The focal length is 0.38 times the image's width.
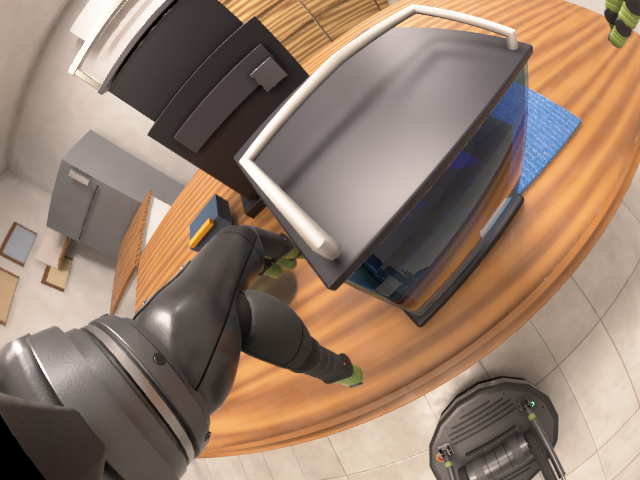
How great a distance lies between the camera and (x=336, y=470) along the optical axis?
921mm

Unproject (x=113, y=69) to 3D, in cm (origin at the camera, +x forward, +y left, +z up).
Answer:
(24.6, 37.5, 30.9)

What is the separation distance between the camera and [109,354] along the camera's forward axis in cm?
4.2

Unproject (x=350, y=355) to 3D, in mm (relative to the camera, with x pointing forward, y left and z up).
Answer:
(334, -46, -173)

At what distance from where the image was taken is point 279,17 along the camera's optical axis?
51.39 inches

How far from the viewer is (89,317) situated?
1607mm

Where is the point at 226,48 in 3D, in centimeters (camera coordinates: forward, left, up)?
(31.1, 16.4, 33.7)

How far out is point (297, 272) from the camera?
453 millimetres

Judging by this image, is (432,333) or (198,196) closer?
(432,333)

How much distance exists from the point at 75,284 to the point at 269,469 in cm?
259.1

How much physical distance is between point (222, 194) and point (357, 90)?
704 mm

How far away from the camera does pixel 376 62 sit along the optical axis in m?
0.167

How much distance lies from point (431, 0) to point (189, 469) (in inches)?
148.40

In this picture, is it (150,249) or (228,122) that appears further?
(150,249)

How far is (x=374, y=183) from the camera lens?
122mm

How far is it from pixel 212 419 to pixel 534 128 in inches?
35.21

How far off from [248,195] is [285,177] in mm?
429

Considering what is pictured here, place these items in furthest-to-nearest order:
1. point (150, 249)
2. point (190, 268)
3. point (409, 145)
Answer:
point (150, 249), point (409, 145), point (190, 268)

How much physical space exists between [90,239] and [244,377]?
8.403ft

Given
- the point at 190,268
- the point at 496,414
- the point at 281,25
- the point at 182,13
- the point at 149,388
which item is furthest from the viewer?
the point at 281,25

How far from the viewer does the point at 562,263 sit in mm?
197

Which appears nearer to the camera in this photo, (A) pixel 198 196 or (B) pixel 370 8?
(A) pixel 198 196

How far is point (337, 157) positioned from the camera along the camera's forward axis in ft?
0.477
